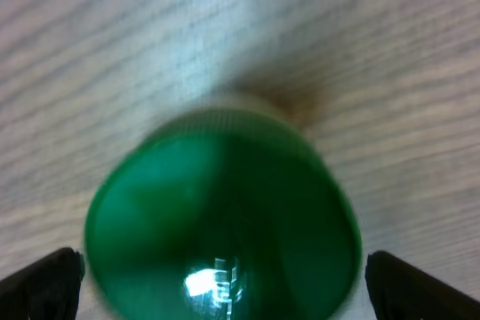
**Question:** distance camera the green lid
**Answer:** 2.6 inches

**Question:** how much do i slide the jaws over and up or down so they're lined up on the green lid
**Answer:** Left by 0.1 inches, then up by 1.1 inches

